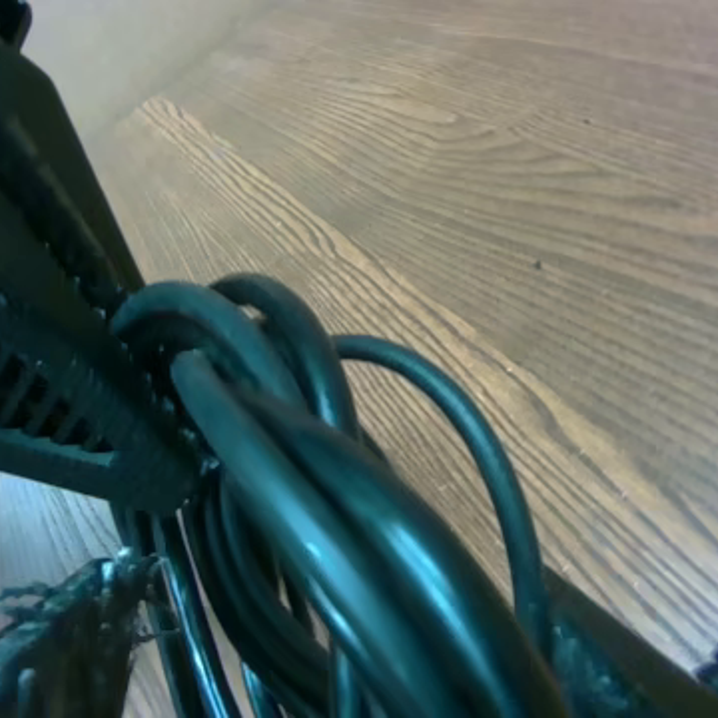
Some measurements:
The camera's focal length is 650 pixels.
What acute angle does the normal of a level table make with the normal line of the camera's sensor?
Approx. 47 degrees
